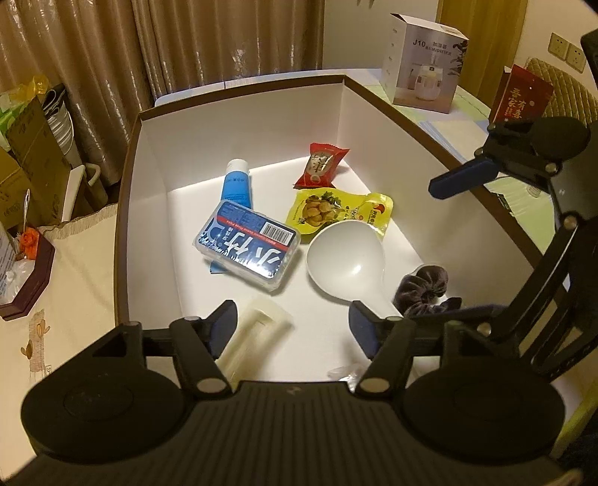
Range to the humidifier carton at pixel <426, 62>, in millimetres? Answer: 397 mm
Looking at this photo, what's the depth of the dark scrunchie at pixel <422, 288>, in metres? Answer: 0.209 m
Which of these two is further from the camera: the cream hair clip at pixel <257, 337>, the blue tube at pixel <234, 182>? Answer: the blue tube
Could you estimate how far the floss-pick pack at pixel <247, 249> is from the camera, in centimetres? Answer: 22.9 cm
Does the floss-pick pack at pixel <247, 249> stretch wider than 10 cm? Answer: no
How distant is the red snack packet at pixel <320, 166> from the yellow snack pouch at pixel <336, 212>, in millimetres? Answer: 64 mm
